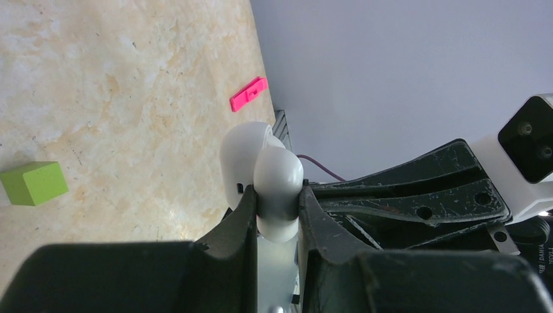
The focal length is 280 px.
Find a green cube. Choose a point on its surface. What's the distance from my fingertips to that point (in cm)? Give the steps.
Where the fingertips would meet: at (281, 193), depth ≈ 14.9 cm
Green cube: at (33, 182), depth ≈ 19.6 cm
Ahead = object depth − fingertip depth = 19.6 − 14.9 = 4.7 cm
Right of the fingertips ≈ -17.5 cm
Down from the fingertips ≈ -0.1 cm
Distance = √(ahead² + right² + down²) = √(4.7² + (-17.5)² + (-0.1)²) = 18.1 cm
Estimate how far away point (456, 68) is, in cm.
63.3
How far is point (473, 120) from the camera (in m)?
0.694
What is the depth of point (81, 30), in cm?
25.4
